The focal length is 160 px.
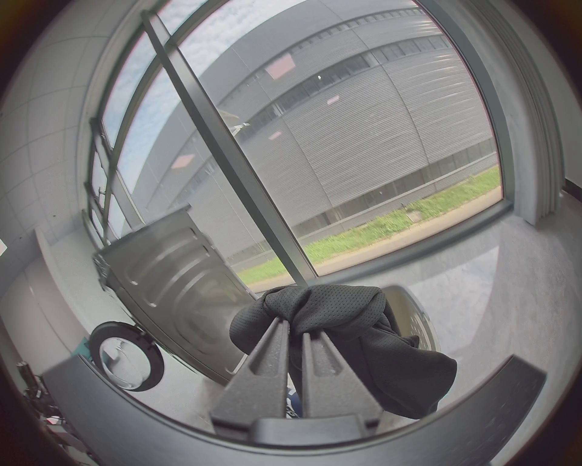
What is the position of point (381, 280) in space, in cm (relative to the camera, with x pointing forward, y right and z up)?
(78.1, 49.8, -26.4)

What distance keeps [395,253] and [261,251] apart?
84.5cm

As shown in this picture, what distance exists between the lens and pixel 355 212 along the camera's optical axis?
811 millimetres

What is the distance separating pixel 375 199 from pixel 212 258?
817 mm

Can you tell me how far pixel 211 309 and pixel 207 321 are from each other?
45mm

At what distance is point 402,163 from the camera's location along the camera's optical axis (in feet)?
2.088

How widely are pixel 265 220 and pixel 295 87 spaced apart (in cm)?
68.1

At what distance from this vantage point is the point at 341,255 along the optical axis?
3.139ft

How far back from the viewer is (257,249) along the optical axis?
1065 millimetres

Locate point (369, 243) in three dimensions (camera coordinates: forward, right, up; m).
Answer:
(0.873, 0.463, -0.065)

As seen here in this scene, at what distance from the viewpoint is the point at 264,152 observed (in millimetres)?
779

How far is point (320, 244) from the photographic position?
3.128ft

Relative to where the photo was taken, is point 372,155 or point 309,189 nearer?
point 372,155

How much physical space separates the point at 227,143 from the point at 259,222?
447 mm

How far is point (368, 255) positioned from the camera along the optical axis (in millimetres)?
899

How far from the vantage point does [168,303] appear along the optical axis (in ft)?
1.241

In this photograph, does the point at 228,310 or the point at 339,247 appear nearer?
the point at 228,310

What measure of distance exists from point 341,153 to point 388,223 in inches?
17.68

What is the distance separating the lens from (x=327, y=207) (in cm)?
84.0

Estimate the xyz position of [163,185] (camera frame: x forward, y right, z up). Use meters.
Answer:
(1.023, -1.026, 0.378)
